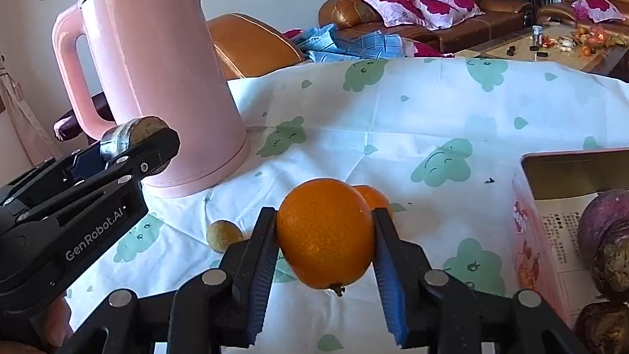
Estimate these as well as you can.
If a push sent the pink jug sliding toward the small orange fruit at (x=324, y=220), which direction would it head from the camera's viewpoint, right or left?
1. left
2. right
2
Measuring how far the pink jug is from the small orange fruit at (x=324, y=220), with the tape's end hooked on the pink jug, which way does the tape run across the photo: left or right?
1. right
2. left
1
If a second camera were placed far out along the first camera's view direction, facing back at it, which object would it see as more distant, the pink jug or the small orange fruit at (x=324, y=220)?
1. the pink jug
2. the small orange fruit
2
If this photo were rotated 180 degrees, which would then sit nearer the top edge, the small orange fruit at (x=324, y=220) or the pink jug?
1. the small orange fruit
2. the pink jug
1
